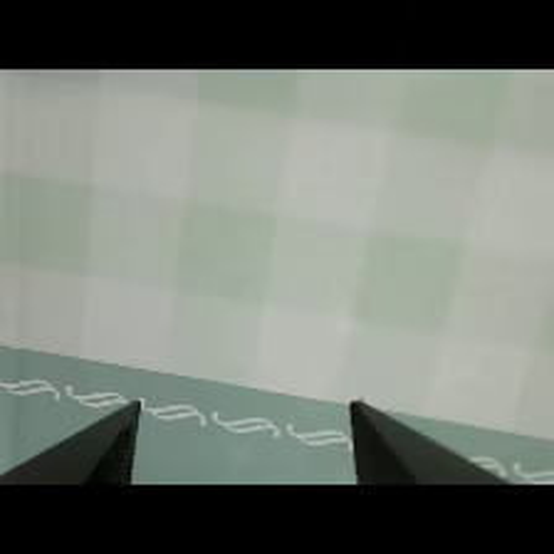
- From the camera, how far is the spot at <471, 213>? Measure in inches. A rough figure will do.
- 9 in.
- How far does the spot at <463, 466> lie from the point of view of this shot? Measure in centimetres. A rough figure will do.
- 14 cm.
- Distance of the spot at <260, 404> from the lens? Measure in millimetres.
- 264 mm.
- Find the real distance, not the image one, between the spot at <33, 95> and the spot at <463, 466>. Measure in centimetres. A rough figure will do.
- 21 cm.
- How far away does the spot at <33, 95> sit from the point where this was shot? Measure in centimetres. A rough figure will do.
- 24 cm.
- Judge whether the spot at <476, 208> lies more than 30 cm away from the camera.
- No.
